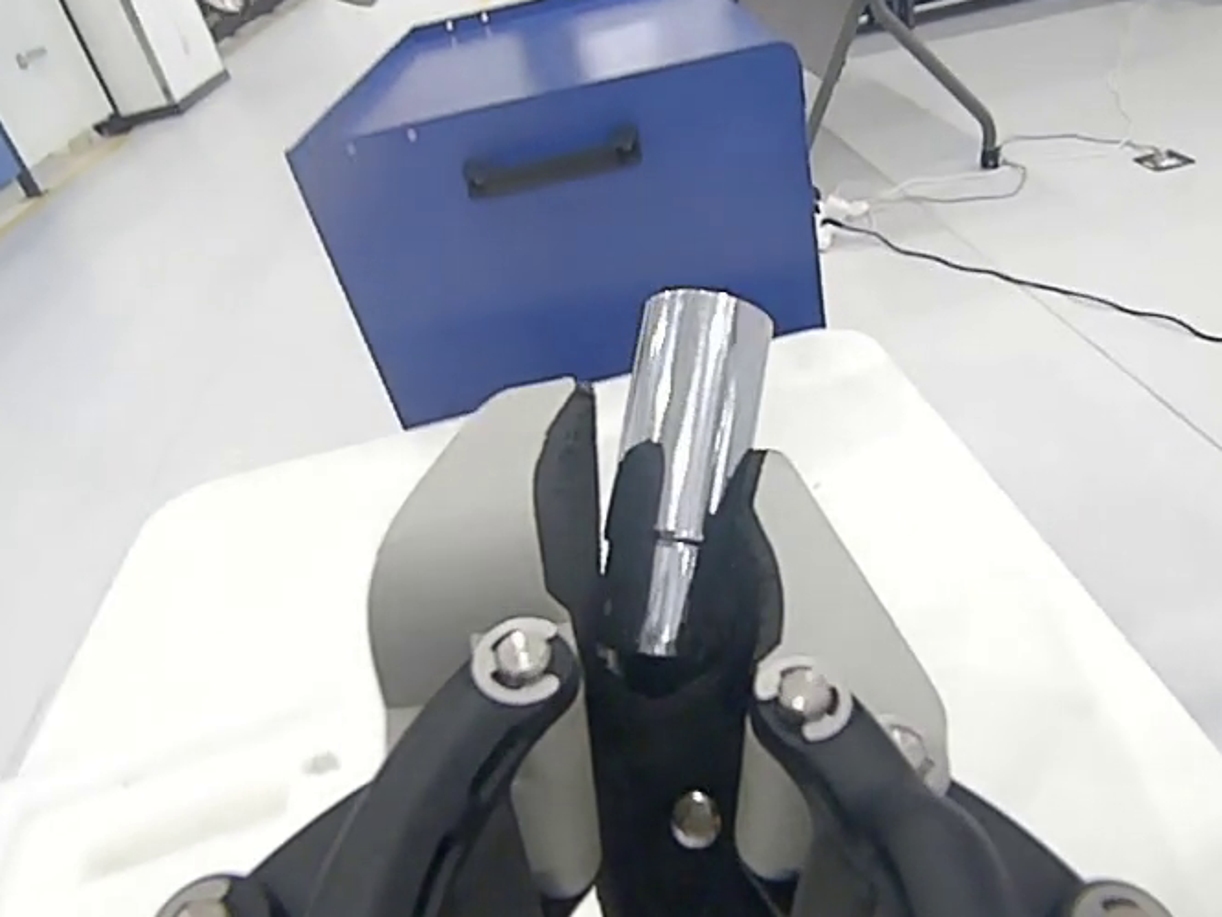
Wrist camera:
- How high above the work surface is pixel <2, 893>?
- 0.0 centimeters
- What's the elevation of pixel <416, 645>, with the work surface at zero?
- 27.1 centimeters
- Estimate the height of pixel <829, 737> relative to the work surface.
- 26.4 centimeters
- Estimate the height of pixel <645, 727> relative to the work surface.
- 25.0 centimeters
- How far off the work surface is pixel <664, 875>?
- 23.3 centimeters
